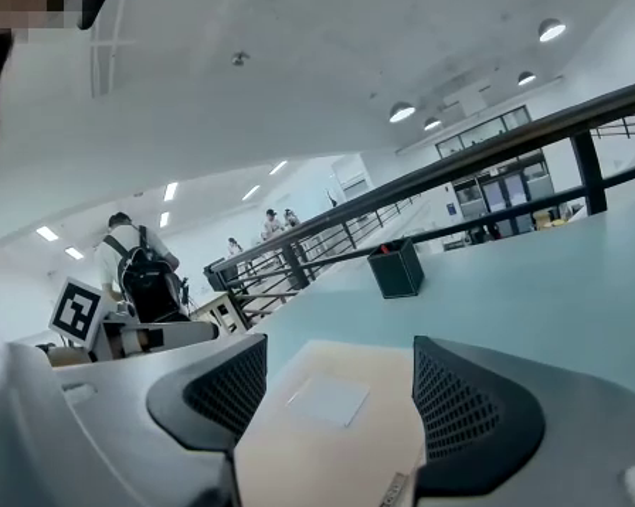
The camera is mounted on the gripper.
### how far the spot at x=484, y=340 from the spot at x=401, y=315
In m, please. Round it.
0.18

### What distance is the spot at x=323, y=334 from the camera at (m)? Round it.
0.49

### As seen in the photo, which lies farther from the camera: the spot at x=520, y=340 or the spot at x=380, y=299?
spot at x=380, y=299

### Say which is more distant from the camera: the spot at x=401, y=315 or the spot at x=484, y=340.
spot at x=401, y=315

